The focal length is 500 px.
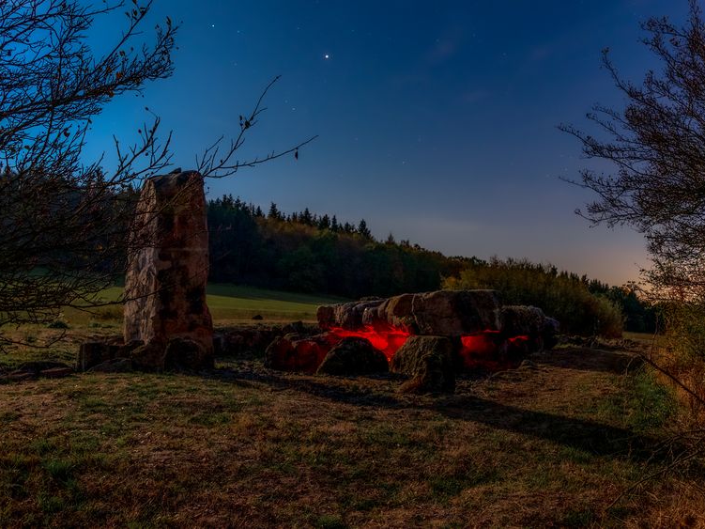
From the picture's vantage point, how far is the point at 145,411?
6346 millimetres

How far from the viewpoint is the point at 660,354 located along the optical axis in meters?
9.23

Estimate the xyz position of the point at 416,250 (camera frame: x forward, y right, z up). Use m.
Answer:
(60.65, 7.97, 1.73)

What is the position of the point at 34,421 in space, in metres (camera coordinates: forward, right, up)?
(5.85, -3.54, -1.76)

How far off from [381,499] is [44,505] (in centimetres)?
259

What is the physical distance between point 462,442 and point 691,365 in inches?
181

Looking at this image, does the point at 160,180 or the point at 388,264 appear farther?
the point at 388,264

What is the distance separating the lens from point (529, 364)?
418 inches

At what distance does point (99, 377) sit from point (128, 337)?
99.6 inches

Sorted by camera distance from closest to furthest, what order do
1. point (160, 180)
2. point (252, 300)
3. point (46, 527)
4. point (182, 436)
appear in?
1. point (46, 527)
2. point (182, 436)
3. point (160, 180)
4. point (252, 300)

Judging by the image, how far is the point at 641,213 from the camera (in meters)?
7.84

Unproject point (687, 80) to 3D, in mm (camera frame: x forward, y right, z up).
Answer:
(7267, 5184, 2846)

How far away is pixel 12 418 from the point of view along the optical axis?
235 inches

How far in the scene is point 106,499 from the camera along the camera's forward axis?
4.07 m

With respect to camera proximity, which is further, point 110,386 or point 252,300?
point 252,300

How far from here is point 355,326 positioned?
12697mm

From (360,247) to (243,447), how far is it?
163ft

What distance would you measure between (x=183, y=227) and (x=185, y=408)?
14.0ft

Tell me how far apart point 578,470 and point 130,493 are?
4061mm

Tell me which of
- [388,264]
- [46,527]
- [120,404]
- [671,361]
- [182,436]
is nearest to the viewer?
[46,527]

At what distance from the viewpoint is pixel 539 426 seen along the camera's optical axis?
622 cm

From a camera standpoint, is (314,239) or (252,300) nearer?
(252,300)

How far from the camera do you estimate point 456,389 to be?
8.46 meters
